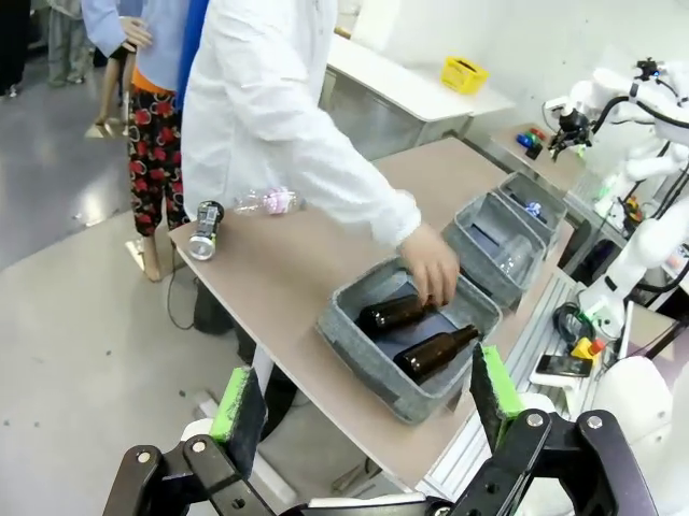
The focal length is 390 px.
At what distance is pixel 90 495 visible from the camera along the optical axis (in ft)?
3.022

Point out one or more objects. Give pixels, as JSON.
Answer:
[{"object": "clear bottle", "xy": [264, 200]}]

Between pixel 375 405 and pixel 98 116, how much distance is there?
2792mm

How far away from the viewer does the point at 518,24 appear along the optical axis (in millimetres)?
2831

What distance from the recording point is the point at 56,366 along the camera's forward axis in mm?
1169

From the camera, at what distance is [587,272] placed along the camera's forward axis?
235.0 cm

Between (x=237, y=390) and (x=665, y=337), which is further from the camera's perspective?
(x=665, y=337)

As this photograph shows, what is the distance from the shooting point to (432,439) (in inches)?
21.80

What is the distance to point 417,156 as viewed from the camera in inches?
47.93

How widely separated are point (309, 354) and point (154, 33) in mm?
932

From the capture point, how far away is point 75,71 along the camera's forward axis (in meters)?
2.456

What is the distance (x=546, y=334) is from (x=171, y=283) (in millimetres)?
1499

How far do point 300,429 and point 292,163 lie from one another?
1.120 m

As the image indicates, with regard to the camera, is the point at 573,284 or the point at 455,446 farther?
the point at 573,284

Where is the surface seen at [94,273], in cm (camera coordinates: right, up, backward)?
(-112.9, -4.4, -150.9)

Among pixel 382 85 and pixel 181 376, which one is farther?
pixel 382 85

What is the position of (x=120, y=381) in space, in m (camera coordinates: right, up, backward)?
(-0.839, -0.438, -1.244)

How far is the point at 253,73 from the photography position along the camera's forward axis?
1.782ft
